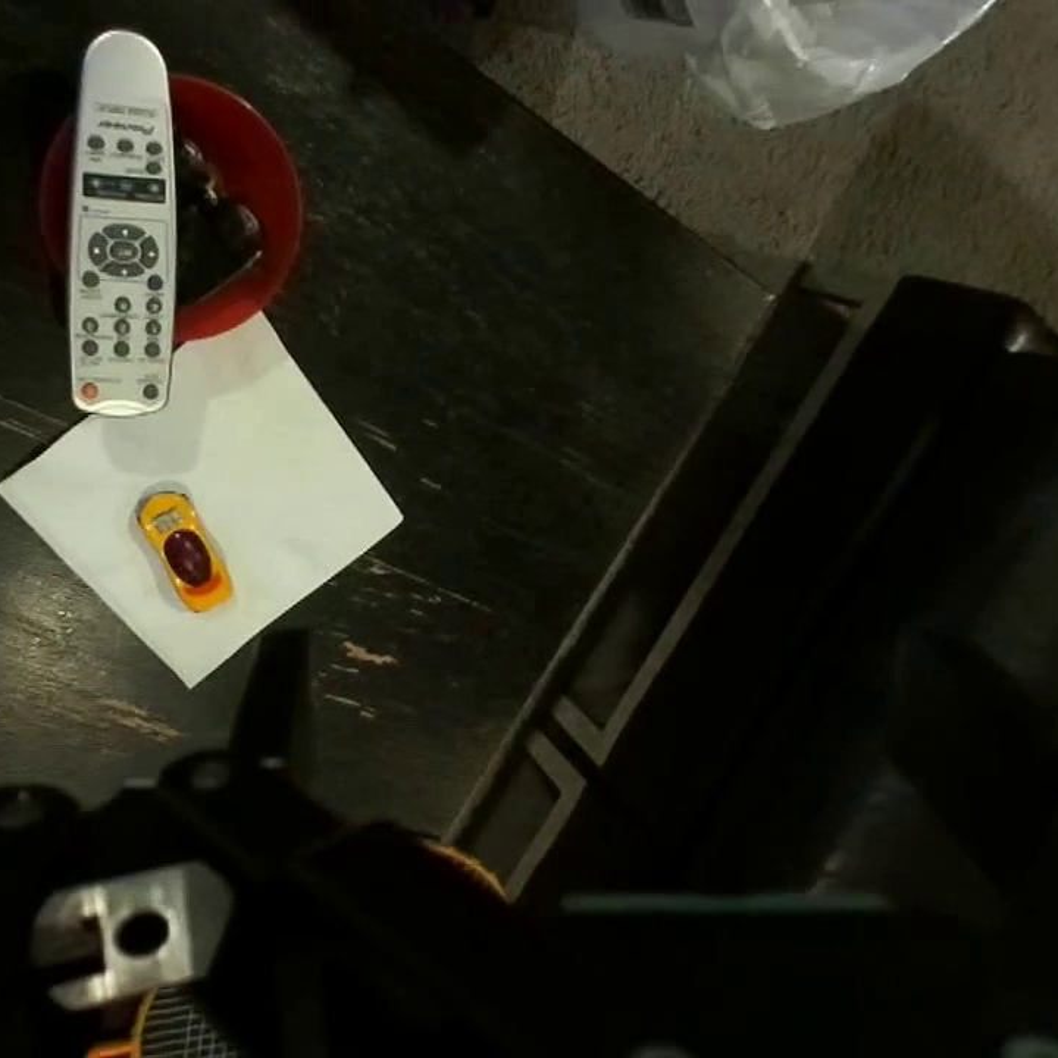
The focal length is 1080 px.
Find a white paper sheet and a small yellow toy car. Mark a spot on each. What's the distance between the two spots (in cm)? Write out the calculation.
White paper sheet: at (247, 445), depth ≈ 60.4 cm
Small yellow toy car: at (168, 516), depth ≈ 59.3 cm
Offset across the image ≈ 5.8 cm
Depth offset = 60.4 - 59.3 = 1.1 cm
Total distance = √(offset across the image² + depth offset²) = √(5.8² + 1.1²) = 5.9 cm
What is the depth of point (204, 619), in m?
0.635
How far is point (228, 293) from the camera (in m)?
0.532
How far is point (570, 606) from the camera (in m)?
0.728
